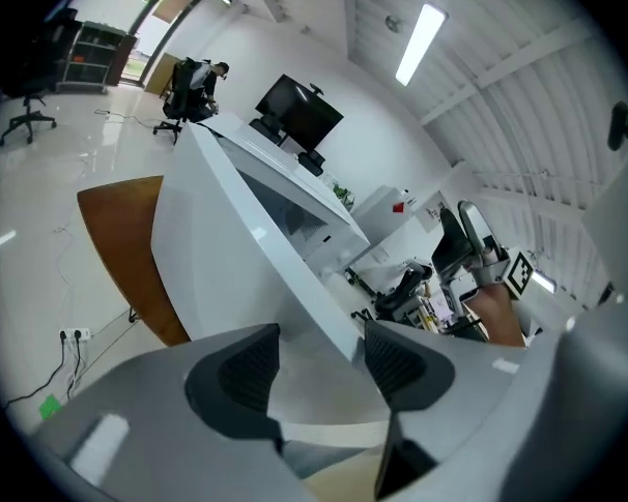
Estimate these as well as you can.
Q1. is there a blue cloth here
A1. no

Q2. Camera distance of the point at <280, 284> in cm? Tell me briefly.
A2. Estimated at 9.1 centimetres.

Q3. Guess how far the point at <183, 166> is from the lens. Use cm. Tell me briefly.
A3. Looks like 10.5 centimetres.

